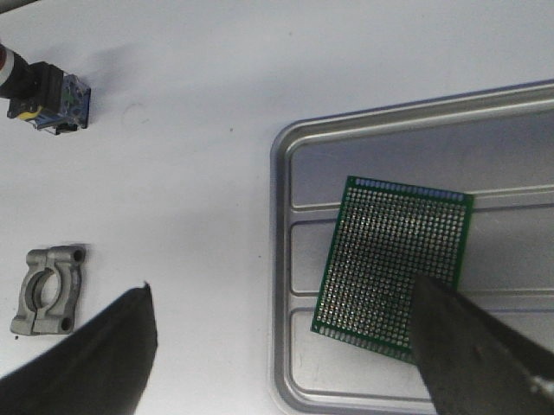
**Which is closer to where the photo was taken from, the surface at (29,169) or the silver-grey ribbed tray at (286,173)?**
The silver-grey ribbed tray at (286,173) sits closer.

**Compare the depth of the green perforated circuit board at (394,267) and the surface at (477,401); which is closer to the camera?**
That would be the surface at (477,401).

**I'm trying to tell which is farther from the camera, the surface at (21,249) or the surface at (469,123).**
The surface at (21,249), by depth.

